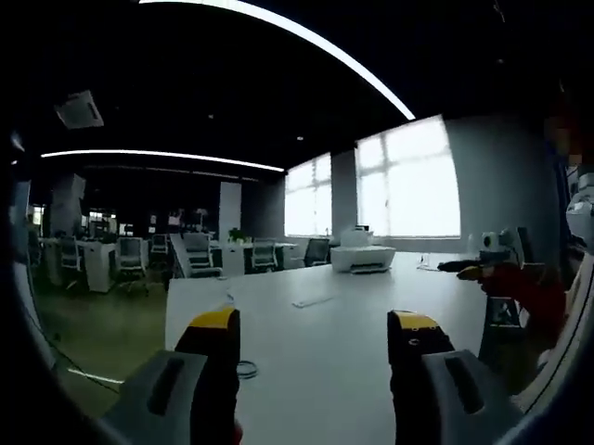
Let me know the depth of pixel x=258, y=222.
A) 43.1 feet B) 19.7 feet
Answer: B
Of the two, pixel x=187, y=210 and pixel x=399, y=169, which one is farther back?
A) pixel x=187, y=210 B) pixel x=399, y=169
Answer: A
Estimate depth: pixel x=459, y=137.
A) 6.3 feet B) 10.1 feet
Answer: A
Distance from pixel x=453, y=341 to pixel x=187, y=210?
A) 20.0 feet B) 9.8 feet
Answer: A
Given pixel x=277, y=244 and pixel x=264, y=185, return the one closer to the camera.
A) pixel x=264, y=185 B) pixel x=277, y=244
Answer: B
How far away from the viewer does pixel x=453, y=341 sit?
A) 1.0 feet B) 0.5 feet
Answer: A
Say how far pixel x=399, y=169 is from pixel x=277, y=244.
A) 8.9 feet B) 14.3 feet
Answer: A
